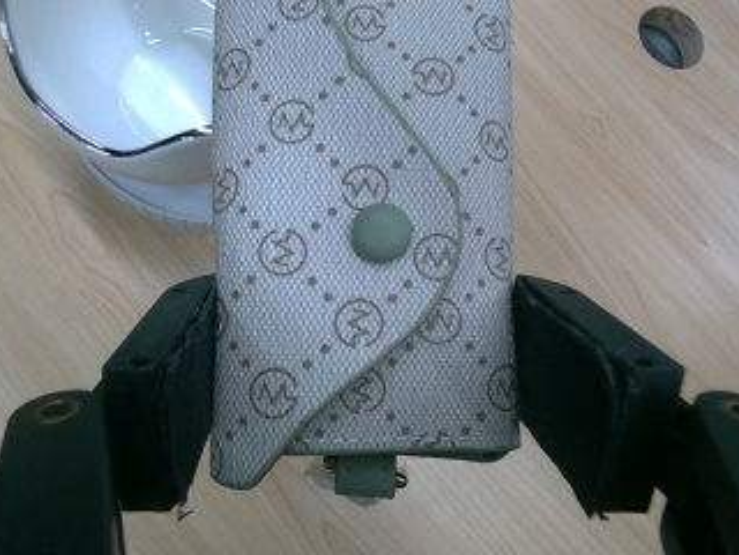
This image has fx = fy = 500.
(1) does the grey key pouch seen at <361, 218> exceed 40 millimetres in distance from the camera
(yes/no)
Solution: yes
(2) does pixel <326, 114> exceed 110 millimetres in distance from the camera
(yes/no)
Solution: no
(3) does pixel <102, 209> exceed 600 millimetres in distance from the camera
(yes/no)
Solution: no
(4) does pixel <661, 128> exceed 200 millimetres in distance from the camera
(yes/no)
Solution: yes
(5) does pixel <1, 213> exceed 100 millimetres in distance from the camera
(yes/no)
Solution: yes
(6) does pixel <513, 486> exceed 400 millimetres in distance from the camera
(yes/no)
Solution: no
